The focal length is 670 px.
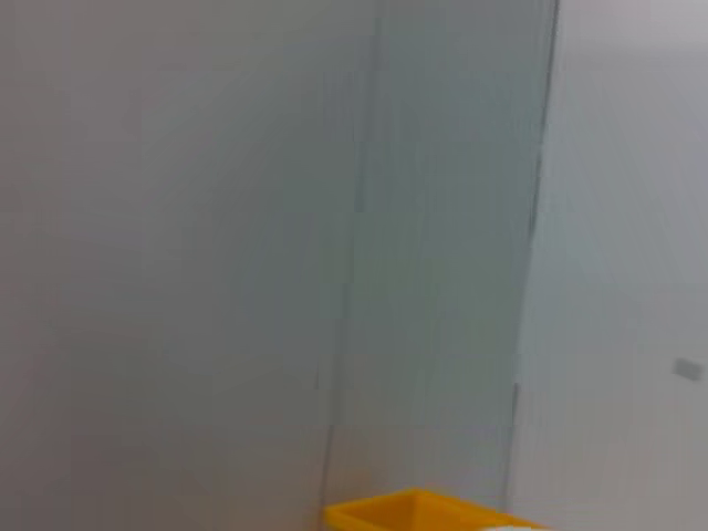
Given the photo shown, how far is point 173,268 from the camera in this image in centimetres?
42.6

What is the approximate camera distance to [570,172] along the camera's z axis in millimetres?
875

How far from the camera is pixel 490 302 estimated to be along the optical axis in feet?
2.638

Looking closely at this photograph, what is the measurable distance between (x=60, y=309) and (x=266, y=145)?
0.619 feet

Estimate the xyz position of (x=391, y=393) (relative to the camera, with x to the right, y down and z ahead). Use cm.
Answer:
(4.2, 11.8, 63.5)

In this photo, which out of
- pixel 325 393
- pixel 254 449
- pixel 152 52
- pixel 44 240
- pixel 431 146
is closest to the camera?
pixel 44 240

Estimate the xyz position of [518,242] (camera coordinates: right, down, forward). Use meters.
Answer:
(0.219, -0.033, 0.859)

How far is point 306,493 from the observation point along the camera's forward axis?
1.776 ft

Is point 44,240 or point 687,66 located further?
point 687,66

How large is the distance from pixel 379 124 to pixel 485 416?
1.303ft

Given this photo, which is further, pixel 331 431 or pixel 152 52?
pixel 331 431

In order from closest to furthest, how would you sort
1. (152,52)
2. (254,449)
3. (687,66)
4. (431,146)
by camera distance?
(152,52) → (254,449) → (431,146) → (687,66)

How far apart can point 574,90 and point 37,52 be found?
0.711 m

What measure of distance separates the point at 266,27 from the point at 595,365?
1.913 ft

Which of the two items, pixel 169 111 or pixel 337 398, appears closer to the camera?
pixel 169 111

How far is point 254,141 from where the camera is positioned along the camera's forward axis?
47.7 centimetres

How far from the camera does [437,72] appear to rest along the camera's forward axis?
67.1cm

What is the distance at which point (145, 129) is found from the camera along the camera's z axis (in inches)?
16.03

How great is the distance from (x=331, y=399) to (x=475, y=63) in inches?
15.89

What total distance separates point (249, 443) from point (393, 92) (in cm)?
33.0

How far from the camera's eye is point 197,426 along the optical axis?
44.7cm

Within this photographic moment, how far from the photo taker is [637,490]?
0.793m

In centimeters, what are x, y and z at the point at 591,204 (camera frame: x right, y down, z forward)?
(31.0, -8.1, 85.7)
